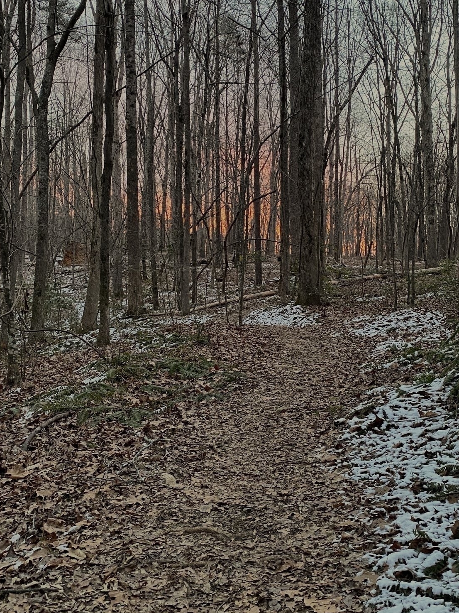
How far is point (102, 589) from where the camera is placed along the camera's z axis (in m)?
3.08

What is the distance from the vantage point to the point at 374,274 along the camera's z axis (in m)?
16.7

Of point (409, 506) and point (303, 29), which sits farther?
point (303, 29)

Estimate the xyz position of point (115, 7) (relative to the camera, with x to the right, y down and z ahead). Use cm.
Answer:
(-216, -572, 932)

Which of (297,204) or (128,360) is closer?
(128,360)

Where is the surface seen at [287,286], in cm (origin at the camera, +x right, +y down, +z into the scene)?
(165, -56, 1340)

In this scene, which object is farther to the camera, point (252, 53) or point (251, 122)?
point (251, 122)

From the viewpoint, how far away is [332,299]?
1271 centimetres

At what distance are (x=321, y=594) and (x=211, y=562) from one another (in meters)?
0.80

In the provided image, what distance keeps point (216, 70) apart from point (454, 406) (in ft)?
50.4

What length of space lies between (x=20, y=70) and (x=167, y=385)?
9.38 m

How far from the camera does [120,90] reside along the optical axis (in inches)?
403

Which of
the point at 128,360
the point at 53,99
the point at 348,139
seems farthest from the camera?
the point at 348,139

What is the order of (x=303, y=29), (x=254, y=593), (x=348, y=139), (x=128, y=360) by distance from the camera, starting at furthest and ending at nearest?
(x=348, y=139), (x=303, y=29), (x=128, y=360), (x=254, y=593)

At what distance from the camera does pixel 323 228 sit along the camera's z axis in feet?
55.4

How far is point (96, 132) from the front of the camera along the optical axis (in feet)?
36.2

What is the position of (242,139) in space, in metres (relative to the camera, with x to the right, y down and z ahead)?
(0.28, -3.37, 9.66)

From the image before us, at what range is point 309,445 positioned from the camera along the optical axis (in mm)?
4879

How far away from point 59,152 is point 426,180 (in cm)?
1888

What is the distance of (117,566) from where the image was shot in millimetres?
3276

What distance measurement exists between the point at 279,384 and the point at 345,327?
11.3 ft

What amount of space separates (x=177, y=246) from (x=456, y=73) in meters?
13.1

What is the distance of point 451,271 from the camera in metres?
12.5
